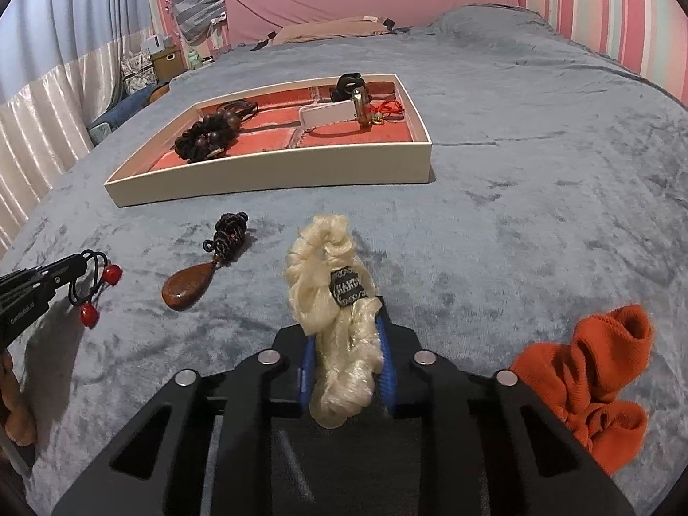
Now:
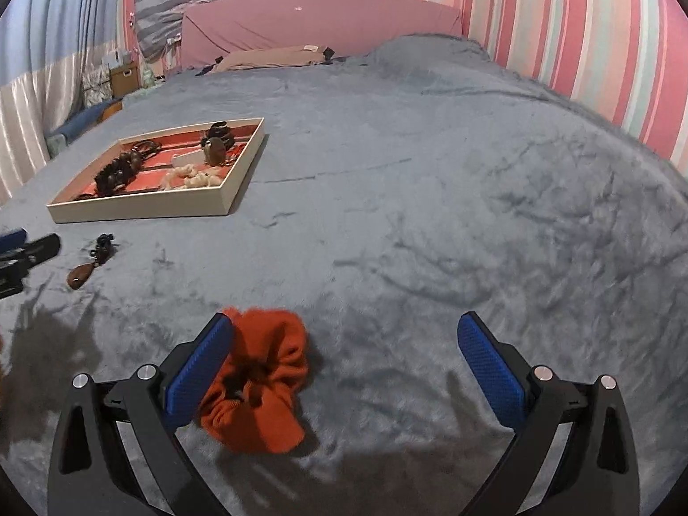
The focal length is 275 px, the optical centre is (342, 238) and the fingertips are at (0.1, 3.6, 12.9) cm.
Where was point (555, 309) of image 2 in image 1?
out of view
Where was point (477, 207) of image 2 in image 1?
[641, 188]
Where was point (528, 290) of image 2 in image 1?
out of view
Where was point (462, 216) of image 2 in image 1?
[636, 195]
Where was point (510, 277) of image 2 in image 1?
[678, 257]
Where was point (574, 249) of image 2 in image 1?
out of view
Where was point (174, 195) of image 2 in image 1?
[344, 152]
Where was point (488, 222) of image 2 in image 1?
[653, 203]
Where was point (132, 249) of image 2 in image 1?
[289, 235]
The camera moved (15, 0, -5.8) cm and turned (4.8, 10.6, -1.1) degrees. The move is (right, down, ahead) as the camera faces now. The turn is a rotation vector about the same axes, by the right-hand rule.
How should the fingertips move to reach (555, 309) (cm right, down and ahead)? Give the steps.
Match in image 1: out of view, so can't triangulate
Depth ≈ 18.3 cm
Right of the camera ≈ 18.9 cm
Down from the camera ≈ 6.3 cm
Offset = (right, down, depth) - fingertips = (18.9, 6.3, 18.3) - (0.1, 3.6, 12.9) = (18.8, 2.7, 5.4) cm
Would closing now pinch that exact spot? no
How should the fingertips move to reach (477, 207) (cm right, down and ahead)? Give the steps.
Match in image 1: (641, 188)
Lens distortion: too large to triangulate
Depth ≈ 27.7 cm
Right of the camera ≈ 15.0 cm
Down from the camera ≈ -3.4 cm
Offset = (right, down, depth) - fingertips = (15.0, -3.4, 27.7) - (0.1, 3.6, 12.9) = (14.9, -7.0, 14.8) cm
Would closing now pinch that exact spot? no
